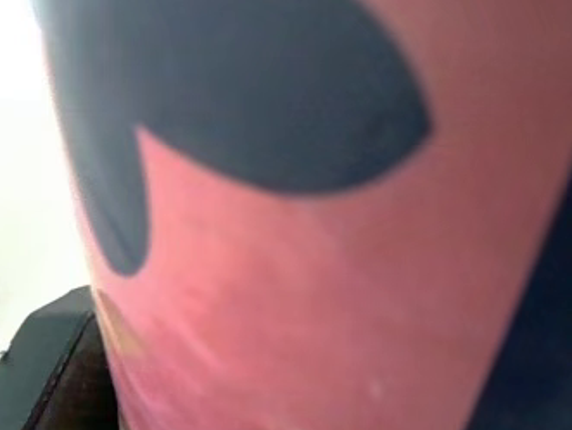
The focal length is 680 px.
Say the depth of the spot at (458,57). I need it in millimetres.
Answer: 39 millimetres
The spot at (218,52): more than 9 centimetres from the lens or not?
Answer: No
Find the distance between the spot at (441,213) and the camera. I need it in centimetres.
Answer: 4.3 centimetres
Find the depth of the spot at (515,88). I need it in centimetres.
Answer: 3.9 centimetres
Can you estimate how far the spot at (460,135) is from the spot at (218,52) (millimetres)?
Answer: 16 millimetres
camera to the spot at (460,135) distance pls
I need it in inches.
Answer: 1.6 inches
